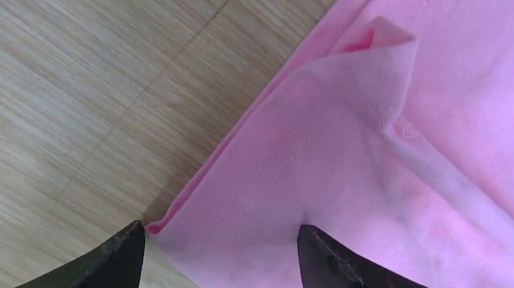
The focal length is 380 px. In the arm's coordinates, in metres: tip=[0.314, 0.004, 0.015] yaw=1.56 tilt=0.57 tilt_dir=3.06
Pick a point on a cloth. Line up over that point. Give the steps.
Cloth: pixel (433, 185)
Going straight down, the gripper lands at: (223, 231)
Gap right in the image ≈ 0.079 m
Gap up in the image ≈ 0.021 m
Image right, in the arm's axes = (cos(yaw), sin(yaw)) = (cos(1.56), sin(1.56)) = (0.011, 1.000)
Image up, in the arm's axes = (-sin(yaw), cos(yaw)) = (-1.000, 0.011)
Move = gap right · image right + gap up · image up = 0.079 · (0.011, 1.000) + 0.021 · (-1.000, 0.011) = (-0.020, 0.079) m
Target = tip + move = (0.314, 0.004) + (-0.020, 0.079) = (0.294, 0.083) m
Distance to move = √((-0.020)² + 0.079²) = 0.081 m
Lined up before the move (within 0.02 m)? 0.081 ≥ 0.02, so no
